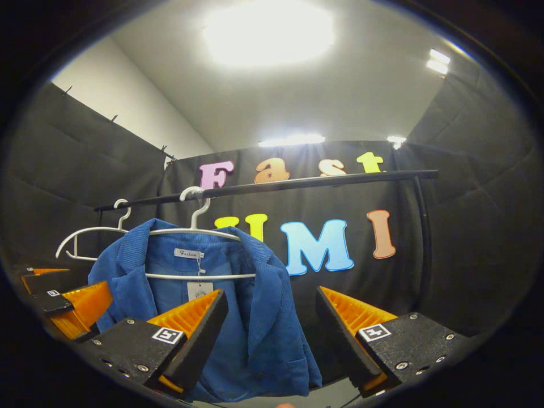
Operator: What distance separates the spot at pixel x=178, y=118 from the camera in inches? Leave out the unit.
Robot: 79.3
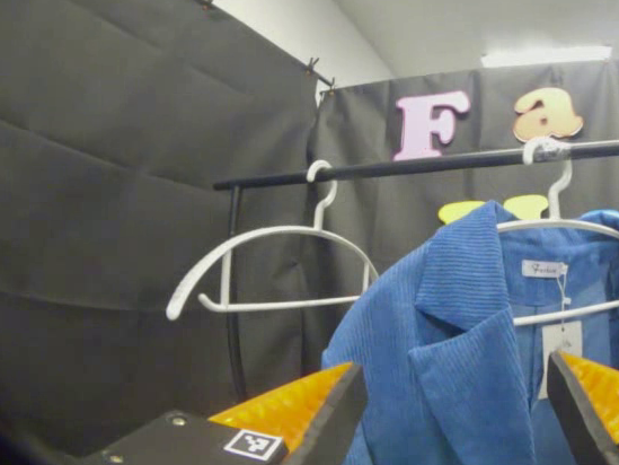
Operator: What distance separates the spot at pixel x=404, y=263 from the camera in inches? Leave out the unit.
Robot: 10.3
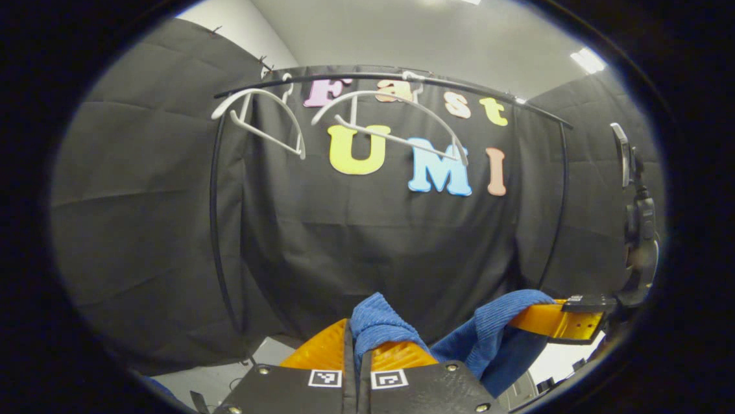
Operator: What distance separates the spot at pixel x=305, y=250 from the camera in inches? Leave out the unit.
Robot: 33.9
